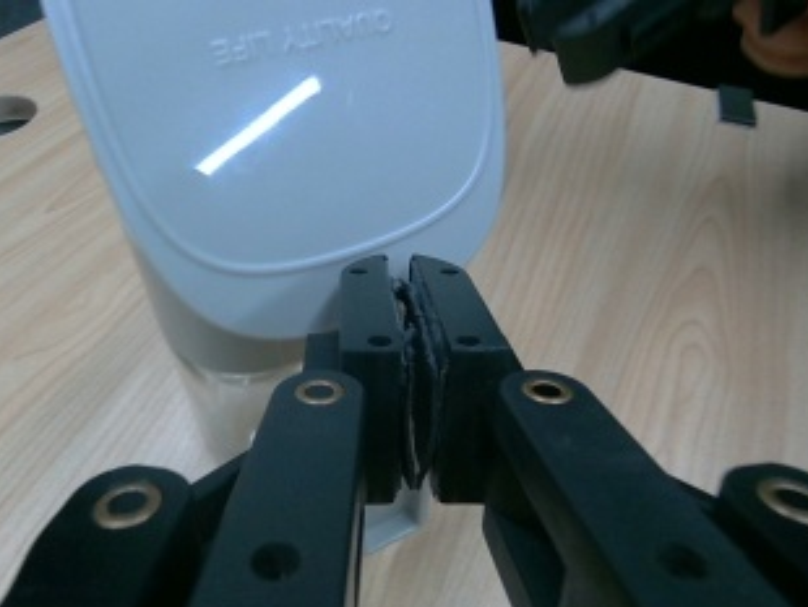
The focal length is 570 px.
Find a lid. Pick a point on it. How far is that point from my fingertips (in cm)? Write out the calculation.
Where the fingertips would meet: pixel (407, 323), depth ~ 11.2 cm
Lid: pixel (293, 144), depth ~ 12.4 cm
Forward = object depth - fingertip depth = 12.4 - 11.2 = 1.2 cm
Right of the fingertips ~ -2.4 cm
Down from the fingertips ~ -3.9 cm
Total distance = sqrt(forward**2 + right**2 + down**2) = sqrt(1.2**2 + (-2.4)**2 + (-3.9)**2) = 4.7 cm
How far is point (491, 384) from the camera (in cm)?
8.3
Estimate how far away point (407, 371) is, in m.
0.089
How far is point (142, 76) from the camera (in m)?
0.109
